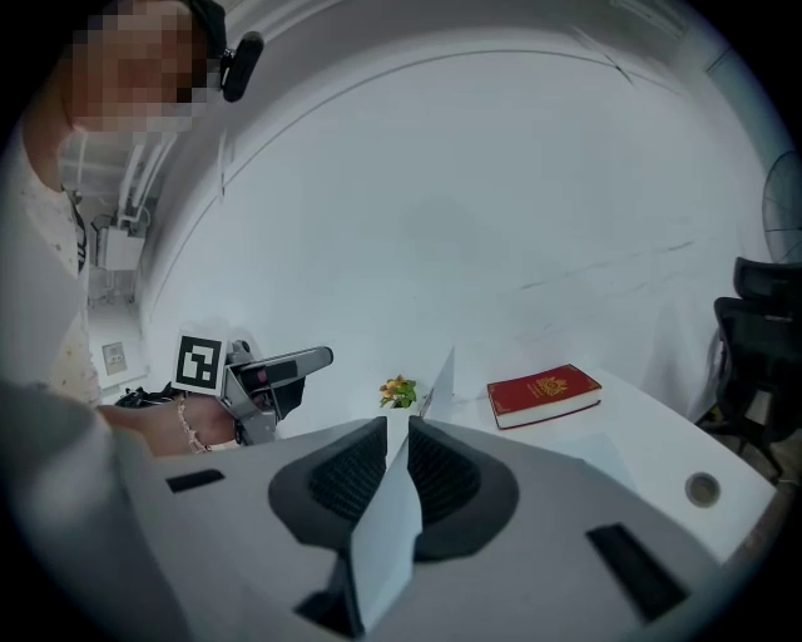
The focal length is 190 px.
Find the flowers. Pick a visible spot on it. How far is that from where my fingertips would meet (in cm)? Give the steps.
Where the fingertips would meet: at (388, 411), depth ~ 10.7 cm
Flowers: at (399, 391), depth ~ 53.9 cm
Ahead = object depth - fingertip depth = 53.9 - 10.7 = 43.2 cm
Right of the fingertips ~ 0.2 cm
Down from the fingertips ~ 15.1 cm
Total distance = sqrt(ahead**2 + right**2 + down**2) = sqrt(43.2**2 + 0.2**2 + 15.1**2) = 45.8 cm
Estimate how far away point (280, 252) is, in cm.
66.3
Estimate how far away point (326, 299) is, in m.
0.639
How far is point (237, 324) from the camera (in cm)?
78.7
